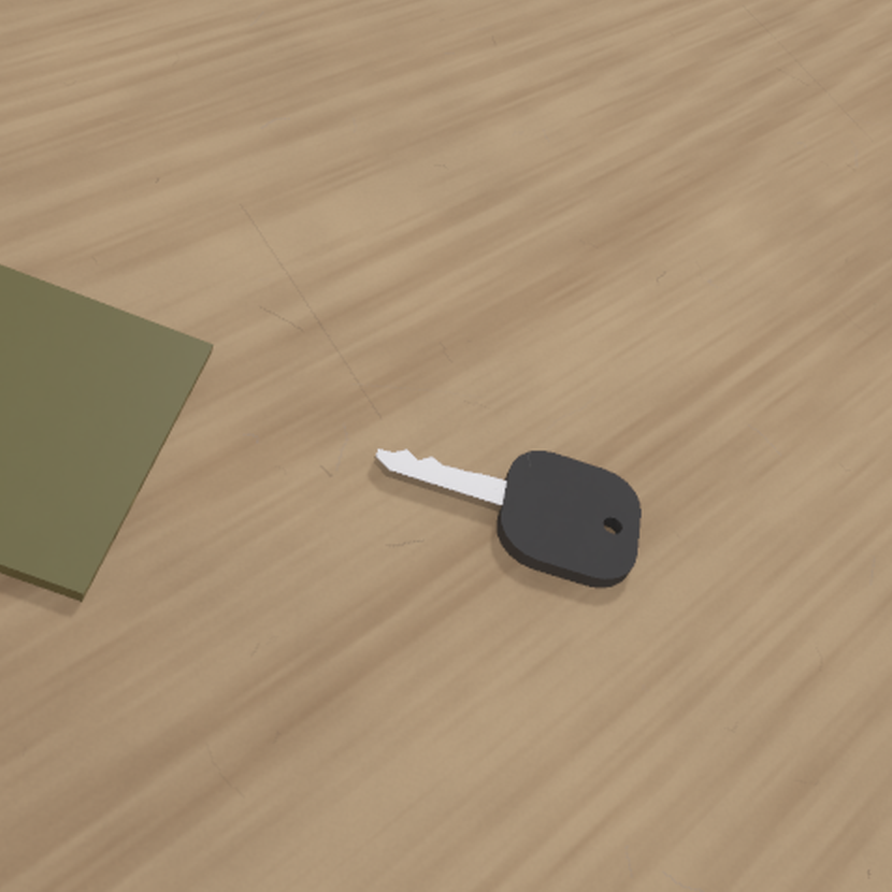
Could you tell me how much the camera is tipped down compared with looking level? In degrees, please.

47°.

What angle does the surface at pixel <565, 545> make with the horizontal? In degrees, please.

0°.

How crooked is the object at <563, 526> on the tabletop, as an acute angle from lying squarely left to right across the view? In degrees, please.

10°.

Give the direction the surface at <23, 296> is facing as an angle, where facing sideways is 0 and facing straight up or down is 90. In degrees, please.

90°.

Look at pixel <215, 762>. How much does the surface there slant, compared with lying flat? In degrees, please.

0°.

